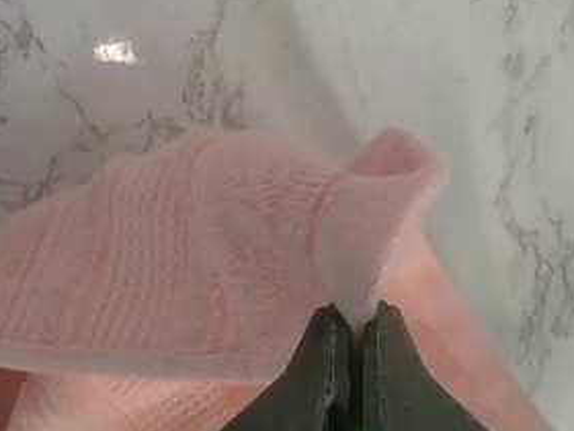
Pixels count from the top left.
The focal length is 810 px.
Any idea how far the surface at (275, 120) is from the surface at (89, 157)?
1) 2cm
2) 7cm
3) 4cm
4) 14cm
2
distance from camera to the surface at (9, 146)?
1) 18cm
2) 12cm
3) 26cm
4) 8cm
3
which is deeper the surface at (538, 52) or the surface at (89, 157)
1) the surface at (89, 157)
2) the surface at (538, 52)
2
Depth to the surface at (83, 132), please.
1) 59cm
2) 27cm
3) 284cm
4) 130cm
2
